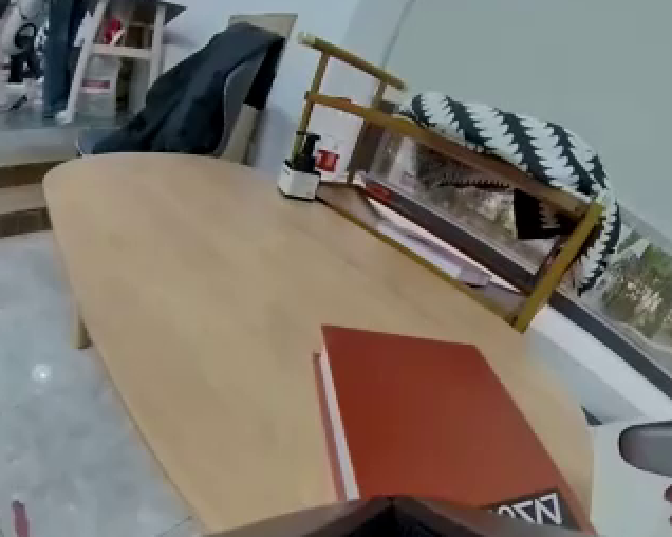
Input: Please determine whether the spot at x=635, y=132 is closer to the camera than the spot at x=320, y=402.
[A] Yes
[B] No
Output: B
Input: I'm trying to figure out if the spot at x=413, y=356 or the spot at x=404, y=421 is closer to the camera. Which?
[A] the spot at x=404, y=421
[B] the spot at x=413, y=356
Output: A
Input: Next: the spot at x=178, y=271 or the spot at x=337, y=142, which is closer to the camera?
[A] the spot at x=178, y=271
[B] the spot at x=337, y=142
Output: A
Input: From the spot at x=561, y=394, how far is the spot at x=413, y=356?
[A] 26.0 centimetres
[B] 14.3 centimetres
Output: A
